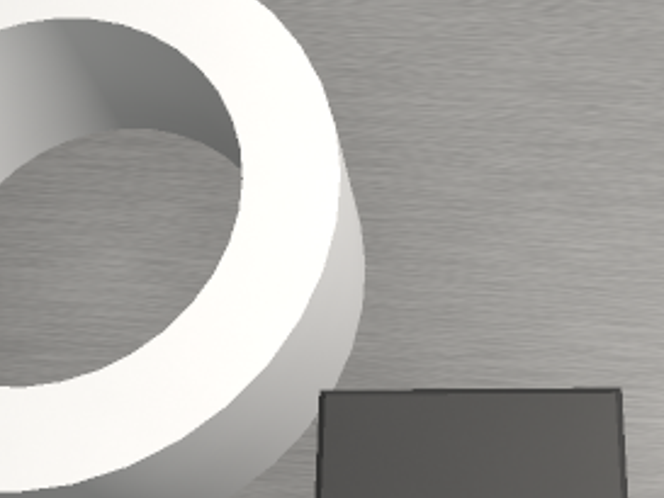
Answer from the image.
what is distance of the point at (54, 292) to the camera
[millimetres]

It's about 284mm away.

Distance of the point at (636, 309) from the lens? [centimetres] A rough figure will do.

Approximately 27cm.

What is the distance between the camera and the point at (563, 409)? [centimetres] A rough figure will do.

The point at (563, 409) sits about 21cm away.

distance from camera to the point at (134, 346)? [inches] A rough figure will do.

Approximately 11in.

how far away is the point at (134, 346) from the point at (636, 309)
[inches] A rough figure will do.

They're about 4in apart.

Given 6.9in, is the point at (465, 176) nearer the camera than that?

no

